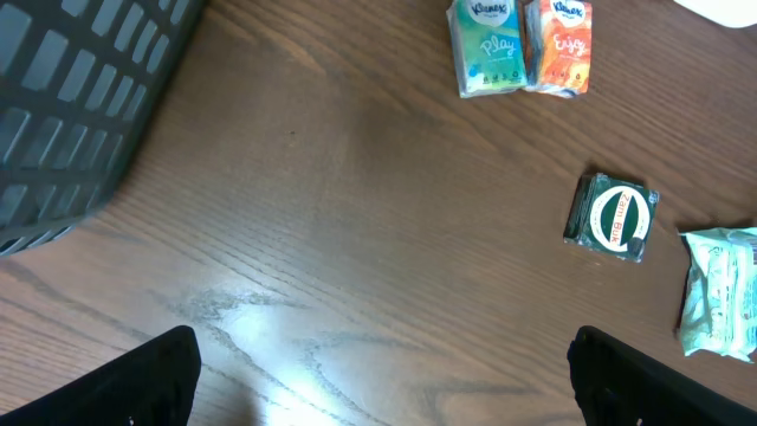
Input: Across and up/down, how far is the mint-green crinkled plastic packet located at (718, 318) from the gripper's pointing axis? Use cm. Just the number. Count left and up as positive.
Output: [-31.2, -16.9]
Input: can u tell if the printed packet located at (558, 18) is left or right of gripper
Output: right
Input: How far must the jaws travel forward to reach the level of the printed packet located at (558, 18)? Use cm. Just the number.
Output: 26.9
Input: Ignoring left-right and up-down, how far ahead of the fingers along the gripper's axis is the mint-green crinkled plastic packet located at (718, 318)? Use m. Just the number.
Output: 0.203
